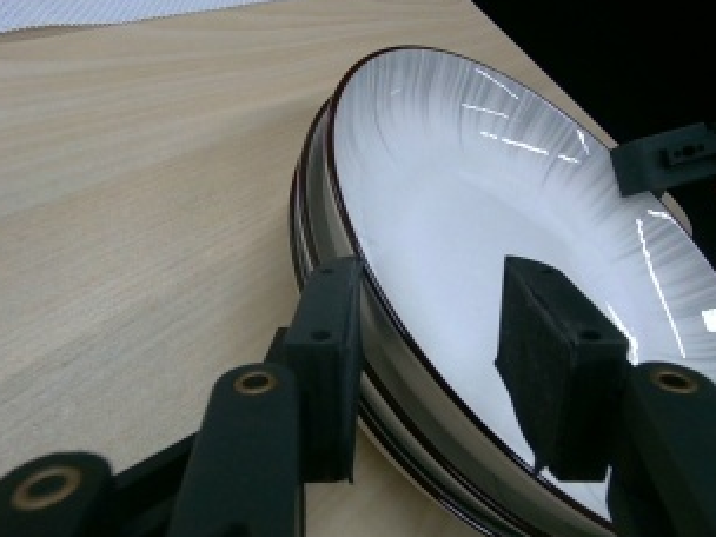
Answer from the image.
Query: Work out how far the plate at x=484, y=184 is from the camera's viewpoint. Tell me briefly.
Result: 22.7 cm.
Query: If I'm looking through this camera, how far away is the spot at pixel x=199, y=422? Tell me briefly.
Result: Somewhere near 13.3 cm.
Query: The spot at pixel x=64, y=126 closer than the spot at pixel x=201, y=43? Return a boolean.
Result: True
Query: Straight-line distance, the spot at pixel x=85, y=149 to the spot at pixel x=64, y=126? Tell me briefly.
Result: Roughly 1.0 cm in a straight line.
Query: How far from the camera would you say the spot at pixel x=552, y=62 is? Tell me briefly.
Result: About 42.6 cm.
